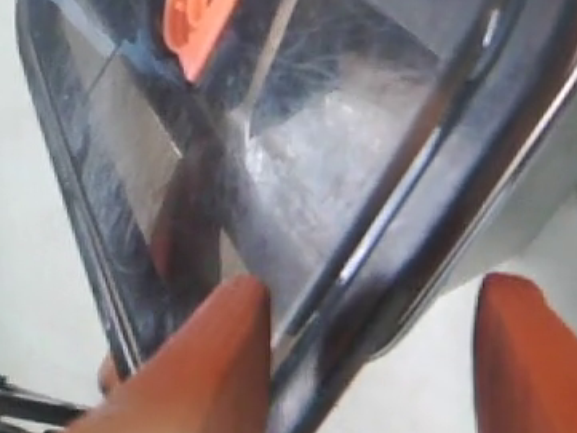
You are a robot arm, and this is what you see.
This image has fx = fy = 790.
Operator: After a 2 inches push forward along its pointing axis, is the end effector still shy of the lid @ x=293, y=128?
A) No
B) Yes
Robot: A
